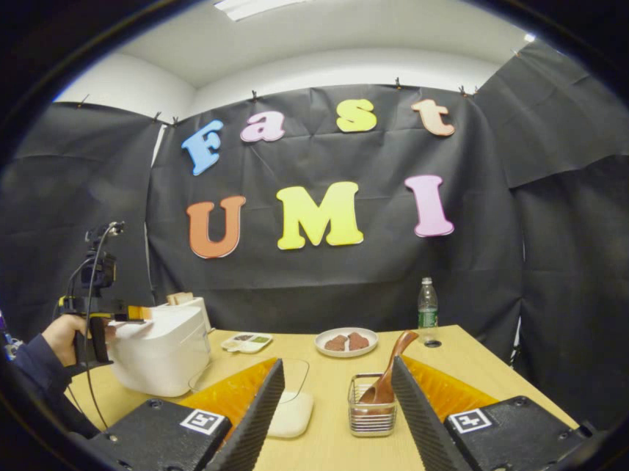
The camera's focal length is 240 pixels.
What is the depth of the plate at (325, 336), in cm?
76.6
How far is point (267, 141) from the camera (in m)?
0.907
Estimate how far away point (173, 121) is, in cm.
86.4
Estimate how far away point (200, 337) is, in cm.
52.2
